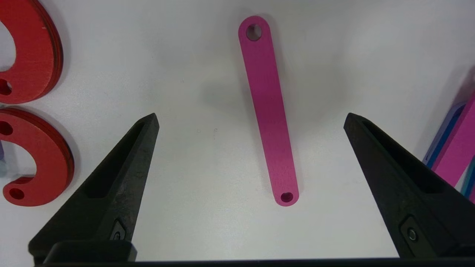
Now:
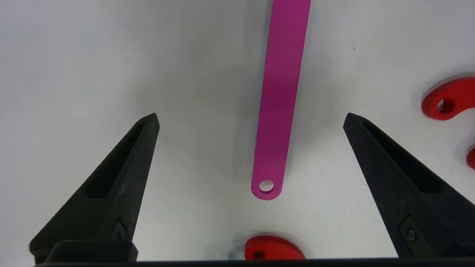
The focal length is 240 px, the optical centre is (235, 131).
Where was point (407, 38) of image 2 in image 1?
out of view
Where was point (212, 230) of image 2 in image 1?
out of view
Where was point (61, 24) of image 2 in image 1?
out of view
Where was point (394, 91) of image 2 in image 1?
out of view
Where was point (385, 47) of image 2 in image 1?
out of view
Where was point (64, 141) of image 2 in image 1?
out of view
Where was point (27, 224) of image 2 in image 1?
out of view
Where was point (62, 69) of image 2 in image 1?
out of view
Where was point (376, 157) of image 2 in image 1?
on the gripper
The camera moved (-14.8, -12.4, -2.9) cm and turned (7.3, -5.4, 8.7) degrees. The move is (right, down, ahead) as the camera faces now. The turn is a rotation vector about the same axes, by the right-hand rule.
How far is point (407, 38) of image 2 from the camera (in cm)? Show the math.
Same point in image 1: out of view, so can't triangulate
Estimated depth ≈ 14.1 cm
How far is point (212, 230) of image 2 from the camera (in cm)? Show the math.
Same point in image 1: out of view, so can't triangulate
Estimated depth ≈ 17.6 cm
